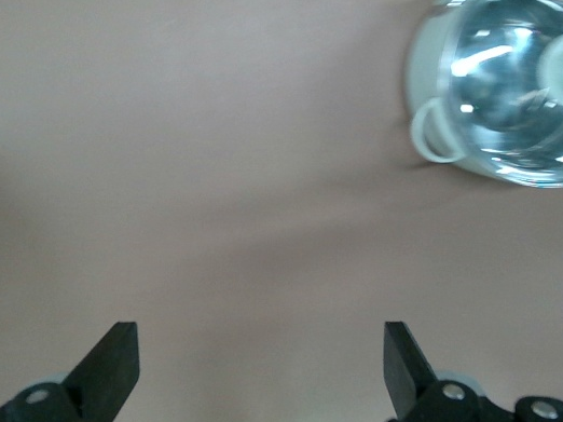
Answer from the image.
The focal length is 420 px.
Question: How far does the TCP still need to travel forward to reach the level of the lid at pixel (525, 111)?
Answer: 12.1 inches.

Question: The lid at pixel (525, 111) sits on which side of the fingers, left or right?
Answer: Right.

